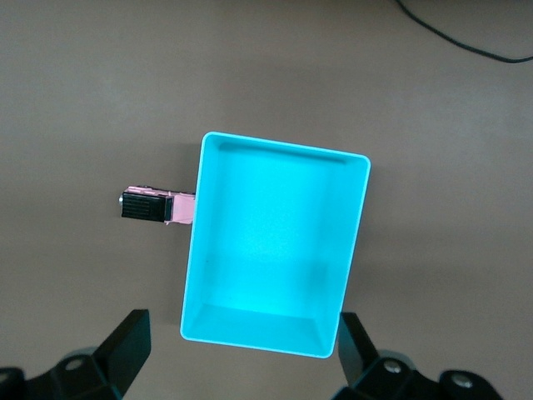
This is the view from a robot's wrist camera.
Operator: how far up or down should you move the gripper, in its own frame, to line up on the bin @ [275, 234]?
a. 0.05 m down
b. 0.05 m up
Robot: a. 0.05 m down
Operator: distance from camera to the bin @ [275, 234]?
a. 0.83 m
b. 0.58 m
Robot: b. 0.58 m
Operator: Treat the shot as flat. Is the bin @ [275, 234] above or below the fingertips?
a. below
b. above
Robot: b. above
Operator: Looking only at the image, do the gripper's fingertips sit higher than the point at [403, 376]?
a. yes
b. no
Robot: a. yes
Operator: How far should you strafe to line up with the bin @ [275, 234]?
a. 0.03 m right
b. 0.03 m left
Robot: a. 0.03 m right
